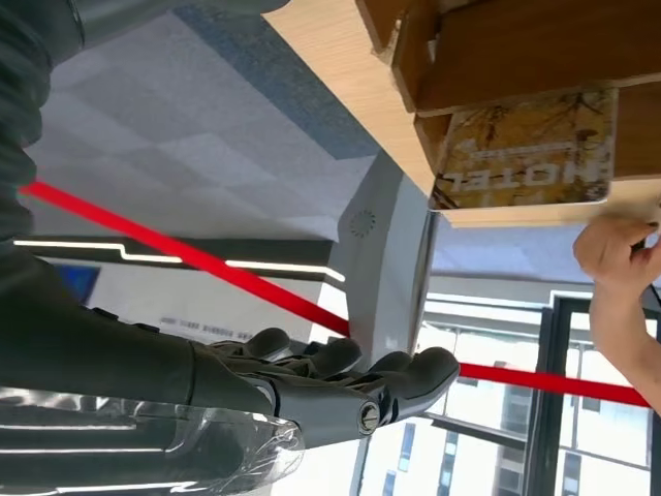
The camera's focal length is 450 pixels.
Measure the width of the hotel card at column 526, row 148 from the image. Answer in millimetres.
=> around 54 millimetres
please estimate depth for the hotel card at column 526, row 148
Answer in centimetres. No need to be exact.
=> around 14 centimetres
